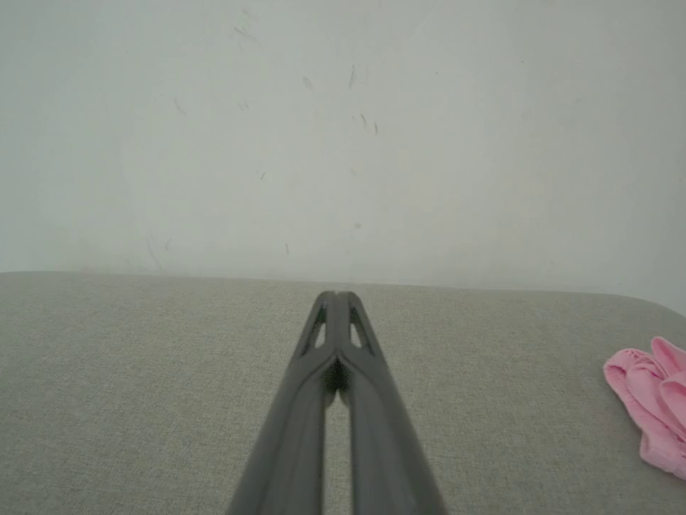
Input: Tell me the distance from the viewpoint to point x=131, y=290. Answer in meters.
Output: Approximately 0.462 m.
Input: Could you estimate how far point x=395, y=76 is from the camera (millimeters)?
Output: Approximately 469 mm.
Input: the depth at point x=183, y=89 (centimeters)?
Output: Approximately 50.5 cm.
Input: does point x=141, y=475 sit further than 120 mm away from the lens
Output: Yes.
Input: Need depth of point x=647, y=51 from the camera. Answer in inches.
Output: Approximately 16.7 in.
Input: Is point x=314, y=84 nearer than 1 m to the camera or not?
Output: Yes.
